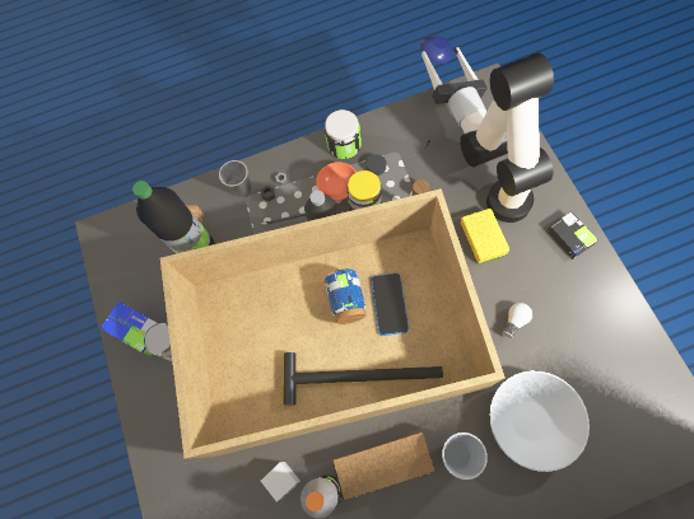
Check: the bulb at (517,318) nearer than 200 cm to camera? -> yep
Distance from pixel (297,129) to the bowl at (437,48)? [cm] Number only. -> 119
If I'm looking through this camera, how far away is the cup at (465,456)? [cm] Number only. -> 106
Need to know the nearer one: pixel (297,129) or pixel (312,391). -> pixel (312,391)
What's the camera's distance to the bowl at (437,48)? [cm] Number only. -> 127
